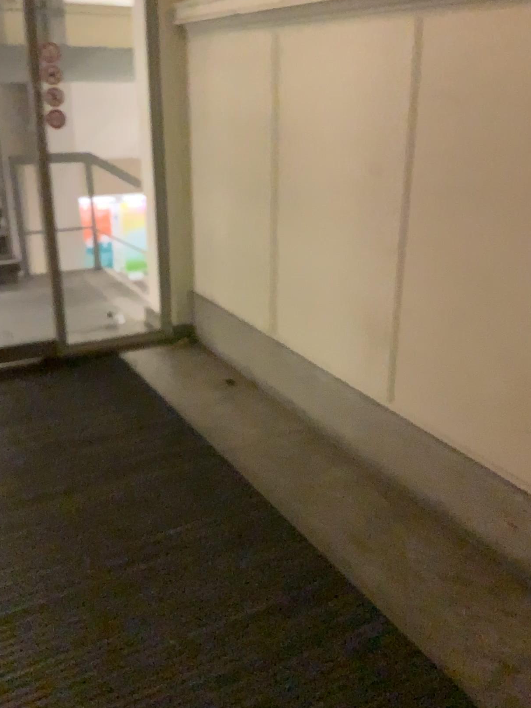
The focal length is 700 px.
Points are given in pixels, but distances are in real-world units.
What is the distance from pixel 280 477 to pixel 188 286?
72.0 inches

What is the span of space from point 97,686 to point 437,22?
2.12 m

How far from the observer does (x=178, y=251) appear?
14.0 ft

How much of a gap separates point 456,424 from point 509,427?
237 mm

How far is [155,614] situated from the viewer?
6.80ft

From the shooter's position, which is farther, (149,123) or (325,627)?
(149,123)

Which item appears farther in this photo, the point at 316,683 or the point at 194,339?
the point at 194,339

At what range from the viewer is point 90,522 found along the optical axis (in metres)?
2.50

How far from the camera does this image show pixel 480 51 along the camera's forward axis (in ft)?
6.53

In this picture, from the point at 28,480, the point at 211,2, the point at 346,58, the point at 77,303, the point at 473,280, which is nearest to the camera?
the point at 473,280

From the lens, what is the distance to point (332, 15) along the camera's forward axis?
101 inches

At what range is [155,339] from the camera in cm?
424

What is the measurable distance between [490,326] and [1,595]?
169cm

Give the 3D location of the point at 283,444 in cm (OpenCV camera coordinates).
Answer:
(8, 39, 304)

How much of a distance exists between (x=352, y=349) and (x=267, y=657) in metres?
1.29

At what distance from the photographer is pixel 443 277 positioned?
230 cm

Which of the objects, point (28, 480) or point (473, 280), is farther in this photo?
point (28, 480)

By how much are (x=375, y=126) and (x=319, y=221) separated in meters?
0.52

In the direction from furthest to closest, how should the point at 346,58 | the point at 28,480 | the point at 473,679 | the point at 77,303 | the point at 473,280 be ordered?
1. the point at 77,303
2. the point at 28,480
3. the point at 346,58
4. the point at 473,280
5. the point at 473,679

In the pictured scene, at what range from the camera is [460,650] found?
1.92 meters

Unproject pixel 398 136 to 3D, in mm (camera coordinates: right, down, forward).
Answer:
(453, -742, 2371)

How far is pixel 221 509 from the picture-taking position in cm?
258

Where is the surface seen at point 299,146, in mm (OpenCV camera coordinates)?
(145, -873, 2927)
